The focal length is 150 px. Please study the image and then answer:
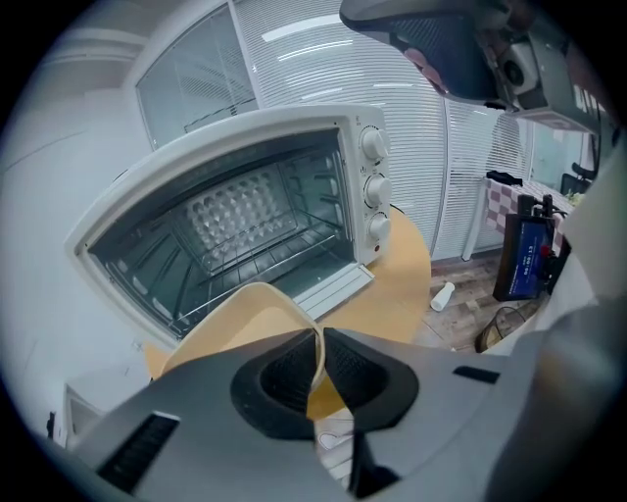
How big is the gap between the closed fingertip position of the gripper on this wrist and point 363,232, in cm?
15.3

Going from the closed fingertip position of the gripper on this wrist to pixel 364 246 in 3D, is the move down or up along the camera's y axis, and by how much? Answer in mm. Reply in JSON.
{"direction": "up", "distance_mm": 62}

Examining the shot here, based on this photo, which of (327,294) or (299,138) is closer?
(299,138)

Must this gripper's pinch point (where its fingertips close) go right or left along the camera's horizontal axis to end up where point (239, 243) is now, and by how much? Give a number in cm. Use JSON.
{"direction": "left", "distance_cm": 20.6}

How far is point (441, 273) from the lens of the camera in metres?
1.052

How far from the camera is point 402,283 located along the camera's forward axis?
0.233 meters

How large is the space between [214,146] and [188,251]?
317 mm

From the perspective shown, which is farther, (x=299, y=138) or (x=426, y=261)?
(x=426, y=261)

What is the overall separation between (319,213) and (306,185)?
0.062 metres

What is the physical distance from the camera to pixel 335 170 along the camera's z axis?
0.183 metres

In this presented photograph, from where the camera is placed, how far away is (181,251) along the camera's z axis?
271 millimetres

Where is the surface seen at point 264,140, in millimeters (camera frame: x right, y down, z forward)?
(-48, -103, 114)

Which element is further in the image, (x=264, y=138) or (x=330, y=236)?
(x=330, y=236)

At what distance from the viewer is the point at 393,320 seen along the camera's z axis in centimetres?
19.0

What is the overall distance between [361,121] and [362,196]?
3.71 inches

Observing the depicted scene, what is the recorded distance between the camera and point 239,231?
0.352m

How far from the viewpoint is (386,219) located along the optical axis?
0.210 meters

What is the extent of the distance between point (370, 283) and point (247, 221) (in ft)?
1.047

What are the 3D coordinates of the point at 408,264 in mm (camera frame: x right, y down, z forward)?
(181, 25, 262)

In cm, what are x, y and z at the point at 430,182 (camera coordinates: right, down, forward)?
(76.0, -45.7, 78.1)

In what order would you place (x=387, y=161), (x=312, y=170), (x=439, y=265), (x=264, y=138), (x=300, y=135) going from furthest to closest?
(x=439, y=265), (x=312, y=170), (x=387, y=161), (x=300, y=135), (x=264, y=138)

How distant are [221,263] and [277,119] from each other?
0.339 m

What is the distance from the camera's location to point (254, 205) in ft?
1.131

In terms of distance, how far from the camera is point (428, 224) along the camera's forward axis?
96.9cm

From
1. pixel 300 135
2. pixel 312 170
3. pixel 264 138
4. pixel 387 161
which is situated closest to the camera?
pixel 264 138

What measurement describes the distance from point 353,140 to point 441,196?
1.115 metres

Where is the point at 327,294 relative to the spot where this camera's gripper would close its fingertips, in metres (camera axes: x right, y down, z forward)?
(0.011, 0.015, 0.117)
